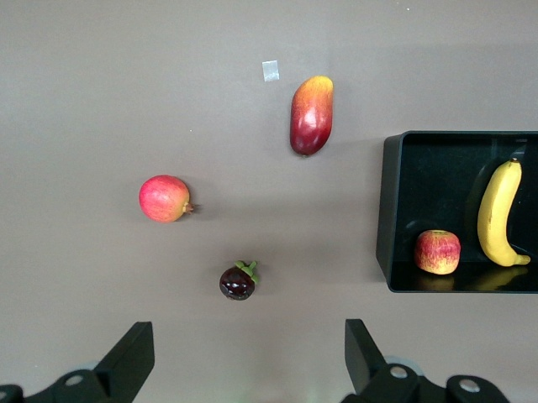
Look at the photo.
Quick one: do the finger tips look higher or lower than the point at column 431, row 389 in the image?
higher
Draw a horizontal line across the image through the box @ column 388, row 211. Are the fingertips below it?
yes
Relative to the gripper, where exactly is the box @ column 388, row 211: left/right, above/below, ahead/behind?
right by 190 millimeters / up by 23 millimeters / forward by 340 millimeters
